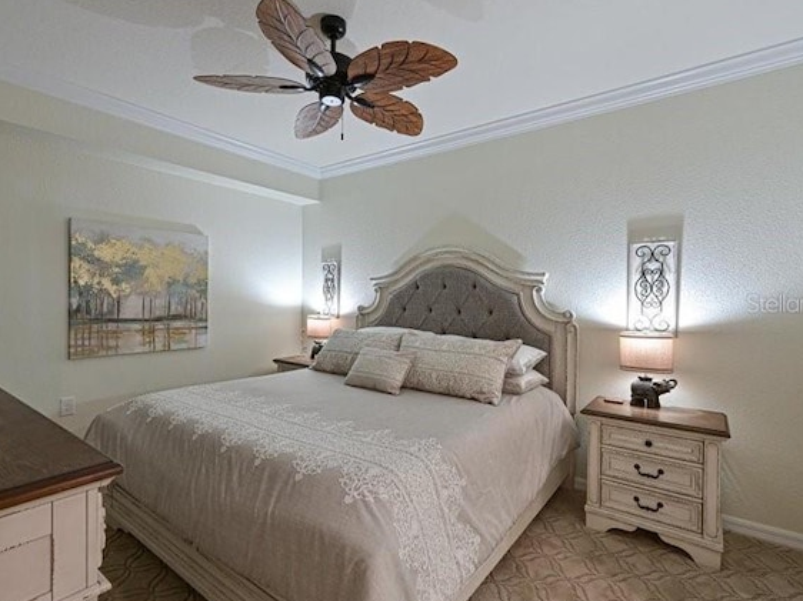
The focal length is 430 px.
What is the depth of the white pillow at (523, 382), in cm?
262.3
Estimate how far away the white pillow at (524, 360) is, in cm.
273.1
